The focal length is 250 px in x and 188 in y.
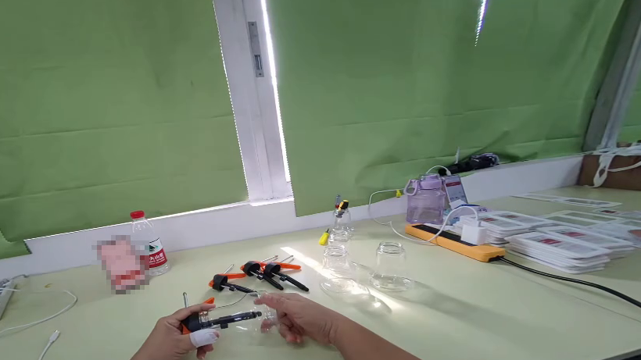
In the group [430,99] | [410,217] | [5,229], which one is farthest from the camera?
[430,99]

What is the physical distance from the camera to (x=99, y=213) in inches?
21.87

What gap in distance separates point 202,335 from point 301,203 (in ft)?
1.949

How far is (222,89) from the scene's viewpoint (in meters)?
0.641

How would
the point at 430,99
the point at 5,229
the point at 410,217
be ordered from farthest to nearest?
the point at 430,99 → the point at 410,217 → the point at 5,229

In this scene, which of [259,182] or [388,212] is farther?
[388,212]

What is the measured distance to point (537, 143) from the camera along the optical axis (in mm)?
1408

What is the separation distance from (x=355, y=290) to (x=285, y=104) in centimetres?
65.2

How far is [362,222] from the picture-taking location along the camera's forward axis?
0.957m

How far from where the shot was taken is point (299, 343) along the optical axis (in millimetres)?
340

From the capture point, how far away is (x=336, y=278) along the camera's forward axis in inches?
21.71

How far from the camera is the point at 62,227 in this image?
0.519m

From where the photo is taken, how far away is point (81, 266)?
0.450m

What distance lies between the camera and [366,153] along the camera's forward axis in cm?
94.8

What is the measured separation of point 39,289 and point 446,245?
40.84 inches

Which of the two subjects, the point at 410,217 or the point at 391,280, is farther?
the point at 410,217

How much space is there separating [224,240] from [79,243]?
1.353 ft

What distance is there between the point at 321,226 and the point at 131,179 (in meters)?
0.641

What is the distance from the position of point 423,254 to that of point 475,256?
97mm

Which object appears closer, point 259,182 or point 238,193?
point 238,193

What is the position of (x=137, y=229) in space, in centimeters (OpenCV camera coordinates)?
(-43.5, 15.8, 50.2)

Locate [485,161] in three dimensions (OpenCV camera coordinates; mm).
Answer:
(602, -83, 1229)

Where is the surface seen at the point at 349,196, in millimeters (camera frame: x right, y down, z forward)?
(92, 75, 918)
